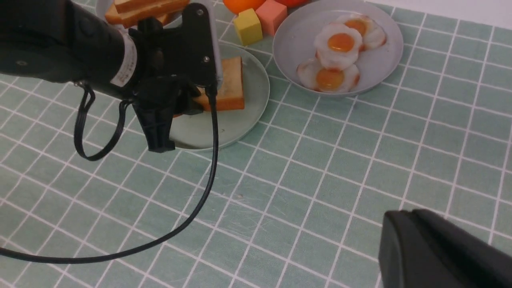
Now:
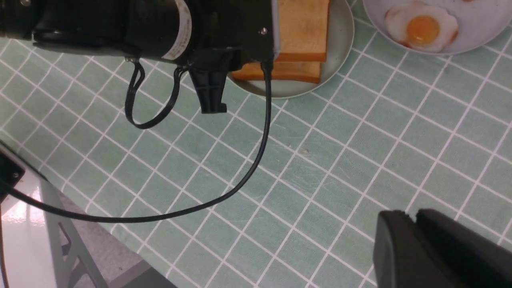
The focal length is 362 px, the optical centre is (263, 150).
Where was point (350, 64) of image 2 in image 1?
[271, 113]
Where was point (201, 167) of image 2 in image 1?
[133, 231]
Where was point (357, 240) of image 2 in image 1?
[302, 277]
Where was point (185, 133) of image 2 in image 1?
[115, 198]
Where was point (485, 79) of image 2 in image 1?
[390, 109]
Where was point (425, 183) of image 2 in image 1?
[356, 208]
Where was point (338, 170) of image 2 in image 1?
[273, 209]
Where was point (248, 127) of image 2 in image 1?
[181, 183]
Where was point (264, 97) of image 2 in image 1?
[195, 151]
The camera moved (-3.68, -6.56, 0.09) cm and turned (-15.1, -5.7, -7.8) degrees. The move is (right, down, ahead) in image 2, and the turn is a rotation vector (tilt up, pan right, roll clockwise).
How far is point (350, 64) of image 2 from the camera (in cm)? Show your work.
Same point in image 1: (271, 113)
Lens distortion: small
With the camera's turn undone = (271, 113) rotated by (15.1, 5.7, 7.8) degrees = (321, 15)
Parallax in y = 15 - 64 = -49 px
Pixels from centre = 15 - 150 = -135 px
Depth = (focal length · move down - pixels from centre · move ahead) / parallax = (362 · (-6.56) - (-135) · 0.09) / (-49) = (-2374.72 - (-12.15)) / (-49) = -2362.57 / (-49) = 48.2 cm
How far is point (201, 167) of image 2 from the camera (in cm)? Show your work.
Same point in image 1: (133, 231)
Lens distortion: small
With the camera's turn undone = (133, 231) rotated by (15.1, 5.7, 7.8) degrees = (171, 118)
Parallax in y = 118 - 167 = -49 px
Pixels from centre = 118 - 150 = -32 px
Depth = (focal length · move down - pixels from centre · move ahead) / parallax = (362 · (-6.56) - (-32) · 0.09) / (-49) = (-2374.72 - (-2.88)) / (-49) = -2371.84 / (-49) = 48.4 cm
